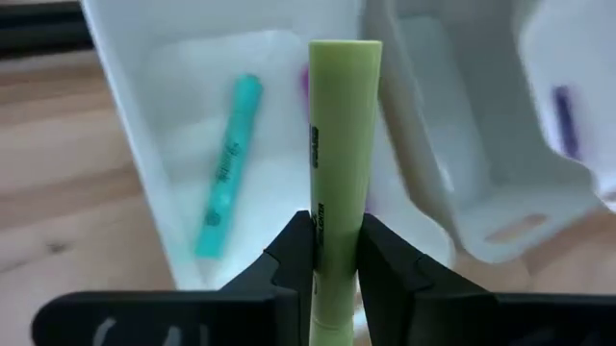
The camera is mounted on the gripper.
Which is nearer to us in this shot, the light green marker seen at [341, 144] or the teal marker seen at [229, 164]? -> The light green marker
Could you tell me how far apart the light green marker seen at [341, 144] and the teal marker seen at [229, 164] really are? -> Approx. 12.9 cm
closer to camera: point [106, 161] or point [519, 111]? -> Point [106, 161]
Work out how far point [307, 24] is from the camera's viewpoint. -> Approx. 22.2 cm
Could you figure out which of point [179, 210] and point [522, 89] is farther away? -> Point [522, 89]
